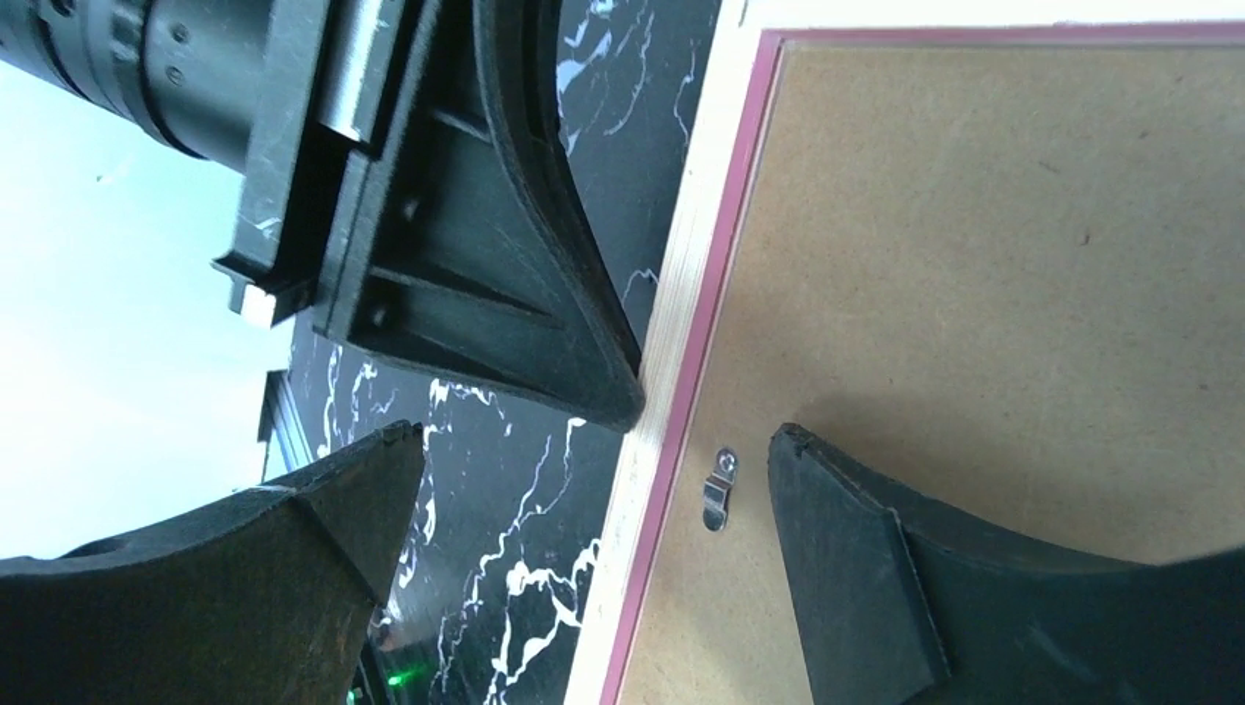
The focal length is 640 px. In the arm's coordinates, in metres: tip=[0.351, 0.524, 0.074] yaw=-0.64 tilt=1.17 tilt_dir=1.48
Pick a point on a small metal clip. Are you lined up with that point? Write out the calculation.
Small metal clip: at (720, 483)
Going straight down, the gripper lands at: (701, 425)
Error right in the picture ≈ 0.006 m
Error up in the picture ≈ -0.016 m
Picture right, in the arm's axes = (cos(yaw), sin(yaw)) = (cos(-0.64), sin(-0.64)) = (0.802, -0.597)
Picture up, in the arm's axes = (-sin(yaw), cos(yaw)) = (0.597, 0.802)
Move = error right × picture right + error up × picture up = 0.006 × (0.802, -0.597) + (-0.016) × (0.597, 0.802) = (-0.005, -0.016) m
New position = tip + move = (0.351, 0.524) + (-0.005, -0.016) = (0.346, 0.508) m
Length of the move = √((-0.005)² + (-0.016)²) = 0.017 m
Lined up (within 0.02 m)? 0.017 < 0.02, so yes
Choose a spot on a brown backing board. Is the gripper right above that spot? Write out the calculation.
Brown backing board: at (982, 312)
Going straight down, the gripper lands at: (701, 425)
Error right in the picture ≈ 0.071 m
Error up in the picture ≈ 0.025 m
Picture right, in the arm's axes = (cos(yaw), sin(yaw)) = (cos(-0.64), sin(-0.64)) = (0.802, -0.597)
Picture up, in the arm's axes = (-sin(yaw), cos(yaw)) = (0.597, 0.802)
Move = error right × picture right + error up × picture up = 0.071 × (0.802, -0.597) + 0.025 × (0.597, 0.802) = (0.072, -0.022) m
New position = tip + move = (0.351, 0.524) + (0.072, -0.022) = (0.423, 0.502) m
Length of the move = √(0.072² + (-0.022)²) = 0.075 m
Lined up (within 0.02 m)? 0.075 ≥ 0.02, so no
